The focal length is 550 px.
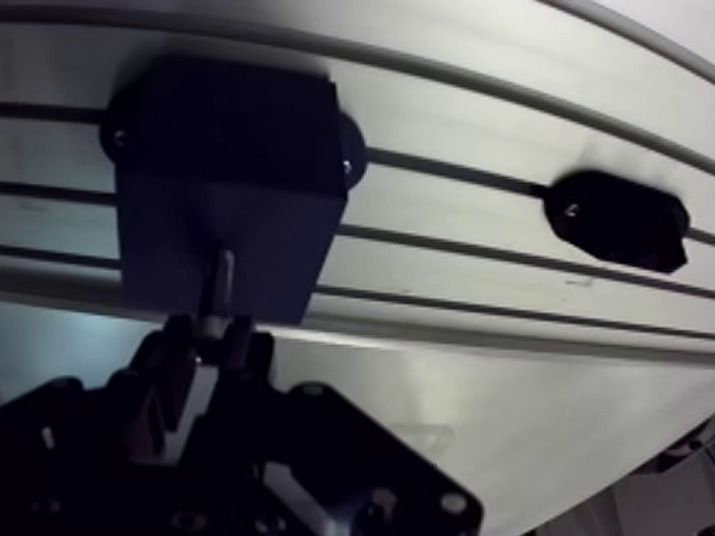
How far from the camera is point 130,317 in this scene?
0.306m

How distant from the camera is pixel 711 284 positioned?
355 millimetres

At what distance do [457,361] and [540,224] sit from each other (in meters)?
0.123

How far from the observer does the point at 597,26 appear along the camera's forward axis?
0.205 metres

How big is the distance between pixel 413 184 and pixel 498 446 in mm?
340

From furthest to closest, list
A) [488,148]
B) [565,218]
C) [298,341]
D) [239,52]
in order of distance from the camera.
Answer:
1. [298,341]
2. [565,218]
3. [488,148]
4. [239,52]

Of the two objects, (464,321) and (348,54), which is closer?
(348,54)

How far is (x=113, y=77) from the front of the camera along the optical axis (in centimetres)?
20.5

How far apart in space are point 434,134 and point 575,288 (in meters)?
0.164

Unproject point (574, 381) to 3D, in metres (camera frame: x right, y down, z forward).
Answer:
(0.179, 0.091, 0.417)

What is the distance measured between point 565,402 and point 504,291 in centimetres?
17.4

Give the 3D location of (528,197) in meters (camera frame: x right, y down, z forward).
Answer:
(0.091, -0.038, 0.280)

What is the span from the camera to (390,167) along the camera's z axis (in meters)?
0.259

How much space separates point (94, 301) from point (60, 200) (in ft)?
0.243

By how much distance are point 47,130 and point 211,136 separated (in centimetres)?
10.6

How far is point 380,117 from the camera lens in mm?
236

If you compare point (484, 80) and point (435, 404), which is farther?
point (435, 404)

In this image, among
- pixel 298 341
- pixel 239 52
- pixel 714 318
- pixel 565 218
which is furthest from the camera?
pixel 714 318

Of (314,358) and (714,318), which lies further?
(714,318)

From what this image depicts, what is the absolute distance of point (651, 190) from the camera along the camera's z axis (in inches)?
10.91

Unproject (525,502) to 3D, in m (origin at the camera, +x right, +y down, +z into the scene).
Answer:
(0.234, 0.315, 0.669)

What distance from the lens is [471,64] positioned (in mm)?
218

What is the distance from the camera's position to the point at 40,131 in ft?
0.715
